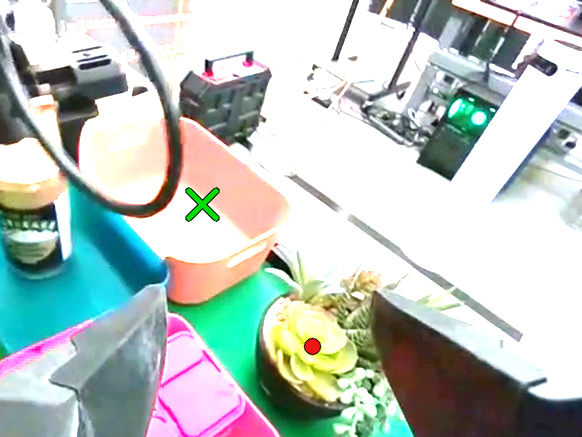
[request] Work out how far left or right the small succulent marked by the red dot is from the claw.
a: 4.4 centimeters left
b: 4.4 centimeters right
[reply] b
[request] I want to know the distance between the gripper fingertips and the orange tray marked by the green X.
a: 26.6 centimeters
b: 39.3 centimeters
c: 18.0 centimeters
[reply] b
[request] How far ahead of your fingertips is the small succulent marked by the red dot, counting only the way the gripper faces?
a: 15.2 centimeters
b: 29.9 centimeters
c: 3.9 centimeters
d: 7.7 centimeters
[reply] a
